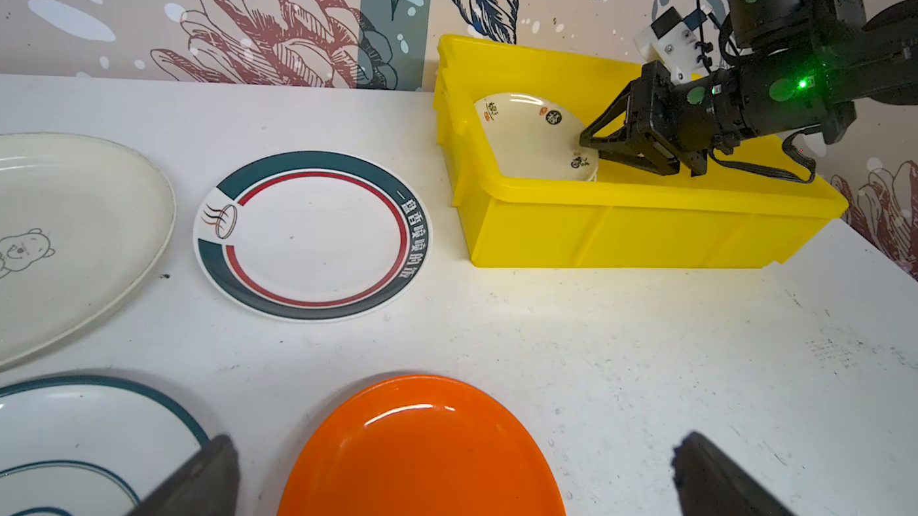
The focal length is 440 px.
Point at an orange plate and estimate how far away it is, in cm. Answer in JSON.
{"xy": [420, 511], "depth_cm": 24.5}
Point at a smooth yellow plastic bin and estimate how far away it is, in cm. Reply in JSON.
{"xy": [638, 219], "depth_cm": 37.5}
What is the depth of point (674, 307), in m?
0.406
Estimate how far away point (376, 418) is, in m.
0.268
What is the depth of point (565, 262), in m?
0.402
